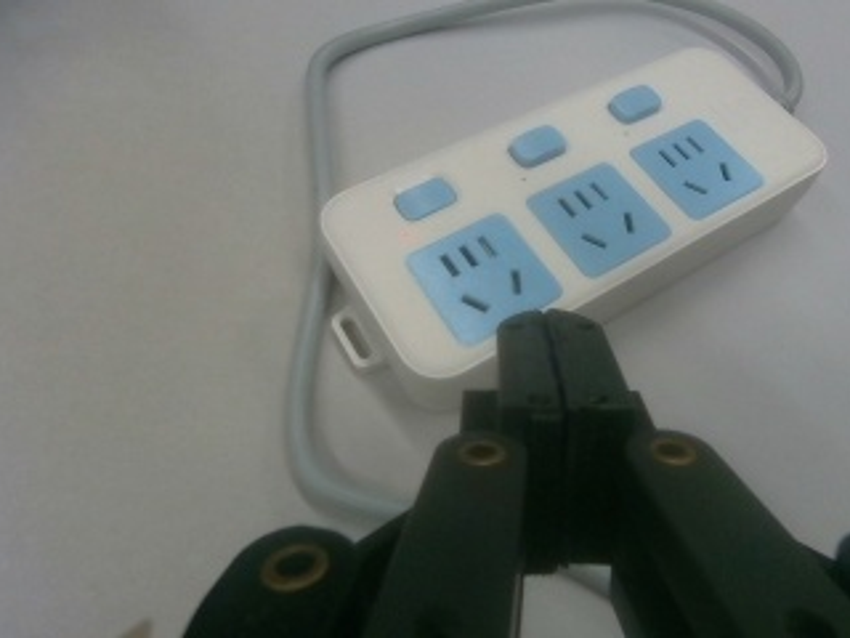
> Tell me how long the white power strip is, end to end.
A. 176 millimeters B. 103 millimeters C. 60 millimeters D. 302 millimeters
A
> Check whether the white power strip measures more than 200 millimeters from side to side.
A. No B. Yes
A
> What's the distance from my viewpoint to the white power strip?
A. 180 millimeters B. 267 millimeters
A
